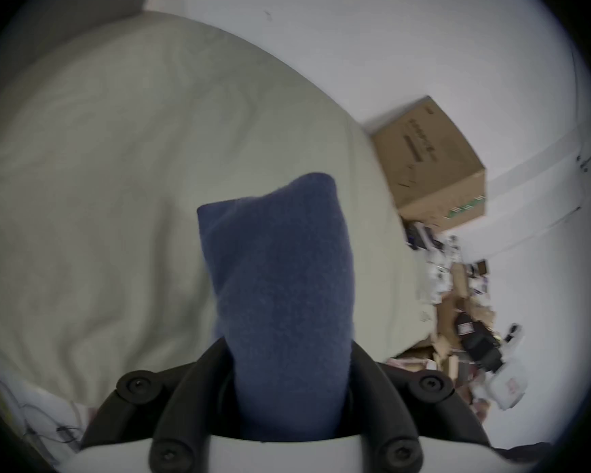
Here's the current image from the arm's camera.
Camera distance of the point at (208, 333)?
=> 190 mm
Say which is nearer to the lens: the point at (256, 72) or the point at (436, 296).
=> the point at (256, 72)
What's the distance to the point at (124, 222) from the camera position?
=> 160 mm
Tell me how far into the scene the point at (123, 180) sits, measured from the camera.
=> 166 mm
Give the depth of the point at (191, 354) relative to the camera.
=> 168 mm
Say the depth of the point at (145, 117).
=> 200 mm
